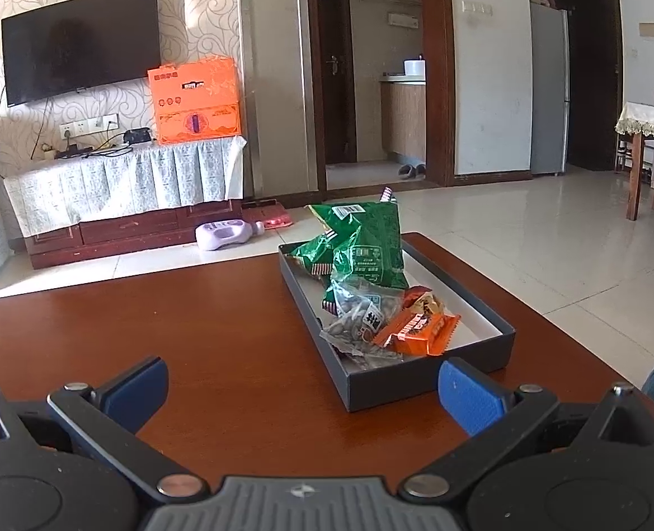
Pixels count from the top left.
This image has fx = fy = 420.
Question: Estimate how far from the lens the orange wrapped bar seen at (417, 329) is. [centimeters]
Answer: Estimated at 36.3 cm.

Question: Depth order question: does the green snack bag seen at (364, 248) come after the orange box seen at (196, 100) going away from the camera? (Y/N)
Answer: N

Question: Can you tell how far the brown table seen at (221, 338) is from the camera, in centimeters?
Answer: The camera is 45.7 cm from the brown table seen at (221, 338).

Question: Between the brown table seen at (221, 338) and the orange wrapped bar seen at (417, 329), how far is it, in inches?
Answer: I get 8.7 in.

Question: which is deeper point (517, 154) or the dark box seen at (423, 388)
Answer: The more distant is point (517, 154).

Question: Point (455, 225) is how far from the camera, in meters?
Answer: That's 2.149 m.

